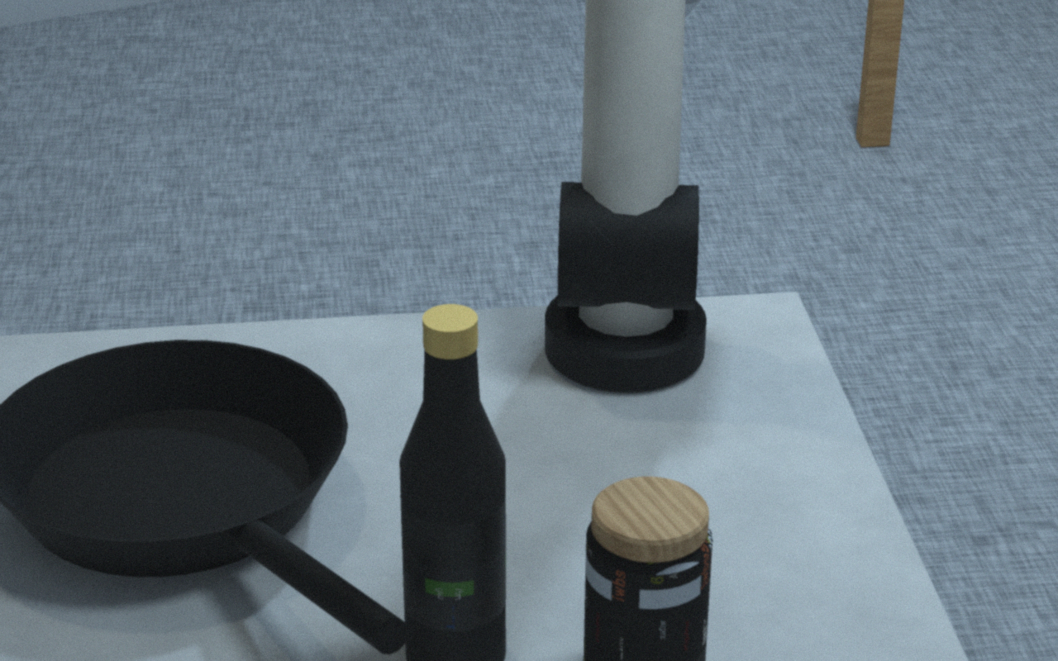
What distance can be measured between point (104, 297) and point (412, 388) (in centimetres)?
178.5

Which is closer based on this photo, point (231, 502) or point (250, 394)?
point (231, 502)

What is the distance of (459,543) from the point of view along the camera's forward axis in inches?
46.47

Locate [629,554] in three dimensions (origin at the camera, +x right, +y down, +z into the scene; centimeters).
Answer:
(5.5, 12.3, 115.7)

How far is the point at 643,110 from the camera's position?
57.25 inches

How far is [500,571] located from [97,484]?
33.2cm

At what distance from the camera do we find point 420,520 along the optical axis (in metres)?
1.18

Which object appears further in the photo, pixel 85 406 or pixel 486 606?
pixel 85 406

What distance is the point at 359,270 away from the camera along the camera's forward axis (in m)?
3.28

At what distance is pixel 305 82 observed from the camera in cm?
390.3

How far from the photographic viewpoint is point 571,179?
3.56 metres

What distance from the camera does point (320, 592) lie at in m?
1.21

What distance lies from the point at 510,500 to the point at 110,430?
288 millimetres

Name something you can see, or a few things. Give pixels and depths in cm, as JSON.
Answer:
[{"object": "pan", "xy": [182, 467], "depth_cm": 141.8}, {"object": "jar", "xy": [647, 573], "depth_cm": 115.7}]

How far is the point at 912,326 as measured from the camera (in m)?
3.14

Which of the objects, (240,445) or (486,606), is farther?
(240,445)

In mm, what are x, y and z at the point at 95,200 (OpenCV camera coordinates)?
(-716, -215, 3485)

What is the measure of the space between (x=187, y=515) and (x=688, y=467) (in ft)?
1.10
